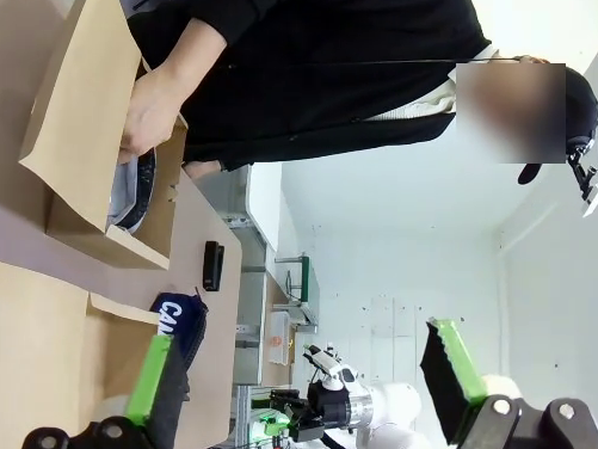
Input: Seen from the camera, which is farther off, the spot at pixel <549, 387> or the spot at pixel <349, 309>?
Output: It would be the spot at pixel <349, 309>.
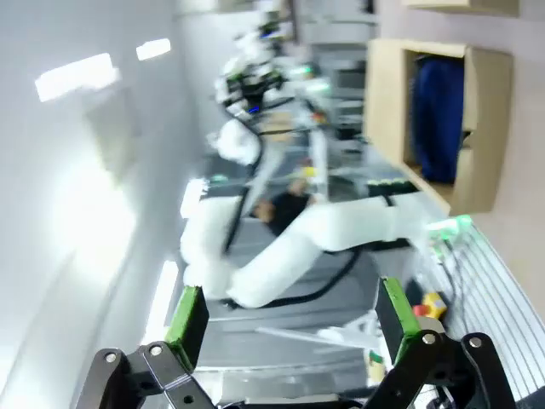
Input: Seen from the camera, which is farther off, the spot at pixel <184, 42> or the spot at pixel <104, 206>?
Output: It would be the spot at pixel <184, 42>.
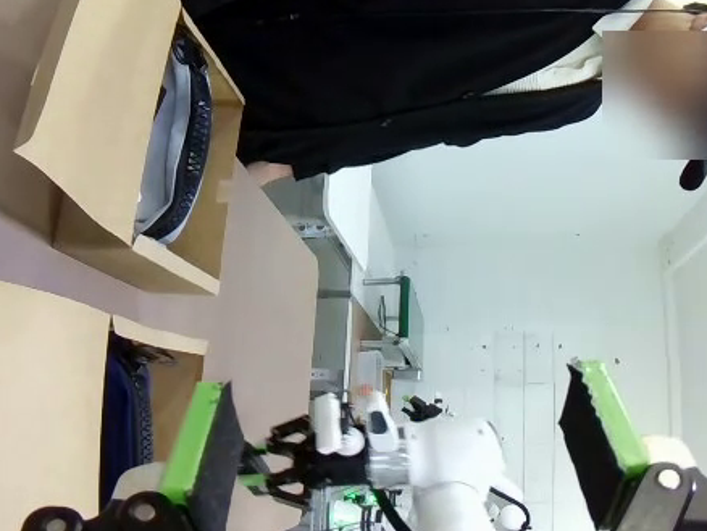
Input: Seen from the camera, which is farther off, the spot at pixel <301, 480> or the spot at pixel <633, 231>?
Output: It would be the spot at pixel <633, 231>.
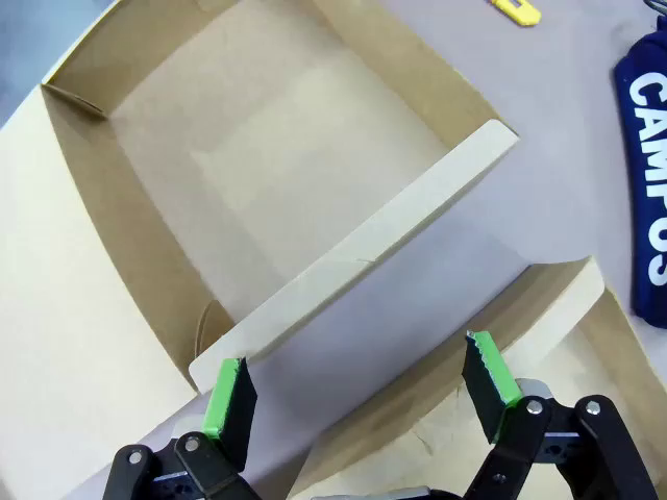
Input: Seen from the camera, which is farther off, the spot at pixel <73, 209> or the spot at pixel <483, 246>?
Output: It would be the spot at pixel <483, 246>.
